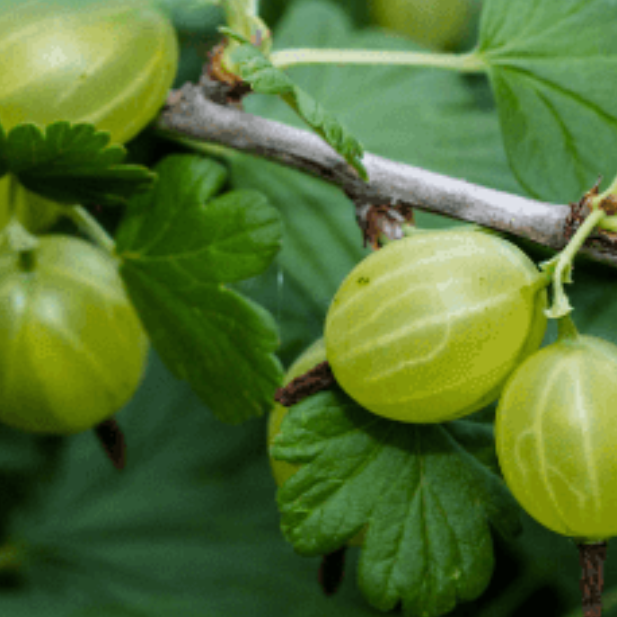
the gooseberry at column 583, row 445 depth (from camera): 167mm
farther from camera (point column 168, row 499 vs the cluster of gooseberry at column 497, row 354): point column 168, row 499
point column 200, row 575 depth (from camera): 267mm
